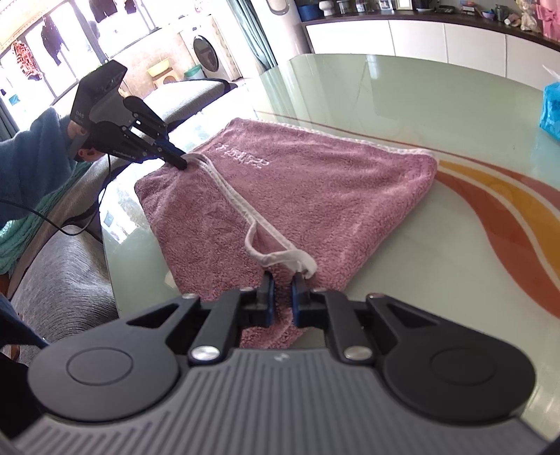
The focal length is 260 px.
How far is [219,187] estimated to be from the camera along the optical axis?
0.262 m

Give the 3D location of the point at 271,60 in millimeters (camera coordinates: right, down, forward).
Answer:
(-104, -1518, 2175)

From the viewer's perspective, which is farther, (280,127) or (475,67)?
(475,67)

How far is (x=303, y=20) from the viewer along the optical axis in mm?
1813

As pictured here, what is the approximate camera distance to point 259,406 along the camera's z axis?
4.2 cm

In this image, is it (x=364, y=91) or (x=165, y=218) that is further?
(x=364, y=91)

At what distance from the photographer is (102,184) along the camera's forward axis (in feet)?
2.637

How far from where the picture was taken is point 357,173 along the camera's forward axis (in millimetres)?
214

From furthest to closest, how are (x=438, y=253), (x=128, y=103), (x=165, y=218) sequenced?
1. (x=128, y=103)
2. (x=165, y=218)
3. (x=438, y=253)

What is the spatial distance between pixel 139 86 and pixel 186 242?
11.384 ft

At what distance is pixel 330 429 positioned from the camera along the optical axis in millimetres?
36

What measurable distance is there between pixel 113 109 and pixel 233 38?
2453 mm

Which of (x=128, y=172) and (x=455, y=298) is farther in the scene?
(x=128, y=172)

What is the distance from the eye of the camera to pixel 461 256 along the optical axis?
0.155 meters

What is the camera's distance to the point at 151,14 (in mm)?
2245

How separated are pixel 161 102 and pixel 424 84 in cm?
116.3

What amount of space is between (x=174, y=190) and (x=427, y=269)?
0.282m

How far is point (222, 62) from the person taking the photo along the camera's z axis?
2.411m

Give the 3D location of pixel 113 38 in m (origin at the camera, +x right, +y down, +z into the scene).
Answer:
(-2.065, -2.187, 2.083)

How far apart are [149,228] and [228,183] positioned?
0.447 feet

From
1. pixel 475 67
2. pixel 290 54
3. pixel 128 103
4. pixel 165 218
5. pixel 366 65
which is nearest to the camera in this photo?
pixel 165 218

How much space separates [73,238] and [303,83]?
844 millimetres

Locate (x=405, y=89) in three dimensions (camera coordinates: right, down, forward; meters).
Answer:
(0.190, -0.199, 0.336)
